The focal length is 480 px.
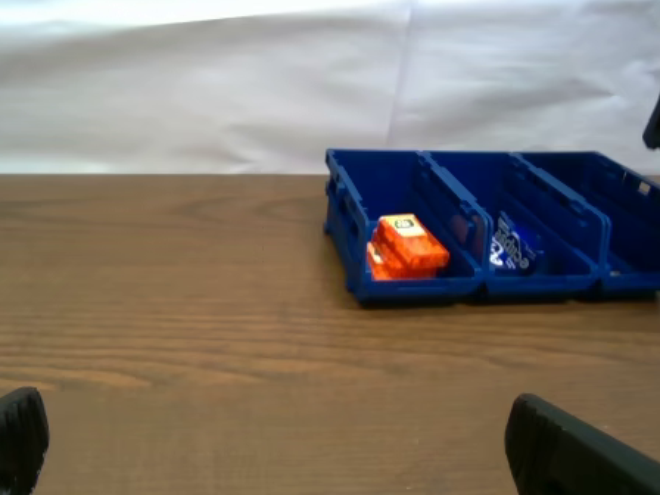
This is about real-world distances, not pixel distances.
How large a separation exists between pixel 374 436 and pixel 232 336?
12.5cm

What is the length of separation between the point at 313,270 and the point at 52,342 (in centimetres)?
22.3

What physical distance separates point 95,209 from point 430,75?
0.413 meters

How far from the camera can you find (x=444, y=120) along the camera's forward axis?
0.613 m

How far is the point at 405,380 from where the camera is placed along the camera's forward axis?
337 millimetres

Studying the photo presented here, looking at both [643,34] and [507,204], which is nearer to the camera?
[507,204]

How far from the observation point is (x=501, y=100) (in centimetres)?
61.5

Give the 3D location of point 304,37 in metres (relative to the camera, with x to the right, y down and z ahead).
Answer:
(-0.030, -0.232, 0.527)

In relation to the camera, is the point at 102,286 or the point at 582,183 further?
the point at 582,183

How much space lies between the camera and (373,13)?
52.8 centimetres

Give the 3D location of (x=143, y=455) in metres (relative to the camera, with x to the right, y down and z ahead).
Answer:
(-0.106, 0.119, 0.260)

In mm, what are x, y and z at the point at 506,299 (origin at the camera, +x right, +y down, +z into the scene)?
(149, 45, 432)

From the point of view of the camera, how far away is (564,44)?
59.3 centimetres

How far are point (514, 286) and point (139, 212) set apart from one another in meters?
0.370

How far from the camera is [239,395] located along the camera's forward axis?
12.06 inches

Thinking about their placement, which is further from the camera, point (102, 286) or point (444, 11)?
point (444, 11)

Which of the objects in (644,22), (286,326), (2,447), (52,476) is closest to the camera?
(2,447)

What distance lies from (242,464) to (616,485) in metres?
0.233

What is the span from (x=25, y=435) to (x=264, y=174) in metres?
0.534

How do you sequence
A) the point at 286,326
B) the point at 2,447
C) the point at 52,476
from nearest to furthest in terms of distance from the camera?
the point at 2,447, the point at 52,476, the point at 286,326

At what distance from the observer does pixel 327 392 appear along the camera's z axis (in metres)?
0.319

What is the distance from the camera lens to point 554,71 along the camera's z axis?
1.998ft

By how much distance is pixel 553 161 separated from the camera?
543 mm
